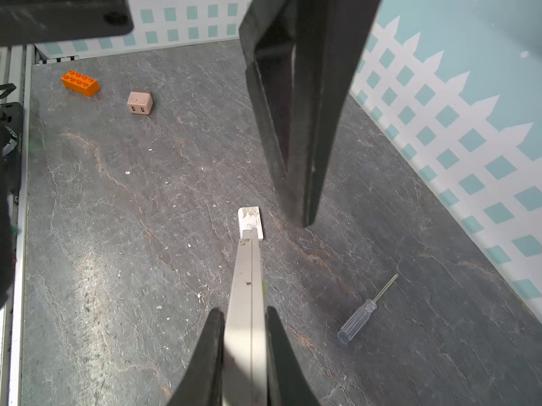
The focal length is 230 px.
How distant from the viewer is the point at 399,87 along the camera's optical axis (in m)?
0.542

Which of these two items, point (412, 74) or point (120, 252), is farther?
point (412, 74)

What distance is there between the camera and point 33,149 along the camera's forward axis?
1.170 feet

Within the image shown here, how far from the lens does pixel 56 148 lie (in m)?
0.368

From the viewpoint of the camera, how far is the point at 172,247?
341 mm

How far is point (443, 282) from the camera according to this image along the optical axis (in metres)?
0.418

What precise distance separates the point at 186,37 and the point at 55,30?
28.14 inches

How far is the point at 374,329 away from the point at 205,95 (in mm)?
522

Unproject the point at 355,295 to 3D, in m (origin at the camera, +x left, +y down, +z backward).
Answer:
(-0.126, 0.132, -0.375)

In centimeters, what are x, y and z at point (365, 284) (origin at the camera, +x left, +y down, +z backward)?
(-14.6, 12.0, -38.6)

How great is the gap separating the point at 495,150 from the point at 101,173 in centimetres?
68.5

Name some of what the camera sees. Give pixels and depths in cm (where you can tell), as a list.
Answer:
- table (135, 281): 30.9 cm
- white remote control (243, 274): 12.1 cm
- clear-handled screwdriver (358, 318)

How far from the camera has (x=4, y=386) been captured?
0.773 feet

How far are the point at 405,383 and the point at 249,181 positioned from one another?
1.162ft

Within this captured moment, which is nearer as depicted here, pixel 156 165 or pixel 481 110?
pixel 156 165

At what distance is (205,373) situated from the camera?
0.214ft

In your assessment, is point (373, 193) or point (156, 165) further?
point (373, 193)

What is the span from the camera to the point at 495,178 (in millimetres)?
451
